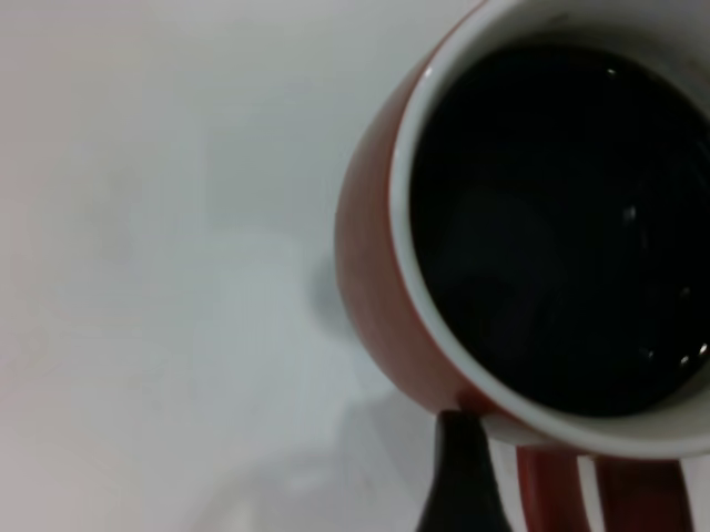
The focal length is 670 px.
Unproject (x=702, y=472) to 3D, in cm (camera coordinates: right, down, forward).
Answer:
(11.2, 6.4, 21.6)

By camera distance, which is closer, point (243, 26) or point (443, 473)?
point (443, 473)

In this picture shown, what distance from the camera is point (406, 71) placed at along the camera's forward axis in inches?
8.71

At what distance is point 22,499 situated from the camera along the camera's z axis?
0.670 ft

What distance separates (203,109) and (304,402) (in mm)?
99

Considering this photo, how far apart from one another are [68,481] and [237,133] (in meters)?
0.119

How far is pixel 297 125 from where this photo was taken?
0.219 metres

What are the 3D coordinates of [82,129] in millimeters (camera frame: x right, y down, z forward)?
(-84, -45, 214)

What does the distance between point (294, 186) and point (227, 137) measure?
0.086 feet

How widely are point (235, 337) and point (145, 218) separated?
0.154 feet

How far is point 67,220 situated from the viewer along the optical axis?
21.2 cm

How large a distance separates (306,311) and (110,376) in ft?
0.208

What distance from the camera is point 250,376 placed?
0.695ft

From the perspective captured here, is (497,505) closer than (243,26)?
Yes

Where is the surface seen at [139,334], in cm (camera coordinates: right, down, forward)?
(-6.5, 1.9, 21.1)

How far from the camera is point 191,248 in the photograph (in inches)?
8.42

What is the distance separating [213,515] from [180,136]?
0.119 m

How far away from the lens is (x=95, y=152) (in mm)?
214

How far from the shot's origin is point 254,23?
0.723 feet

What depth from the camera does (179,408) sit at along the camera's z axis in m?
0.210

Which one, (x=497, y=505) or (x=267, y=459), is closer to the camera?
(x=497, y=505)
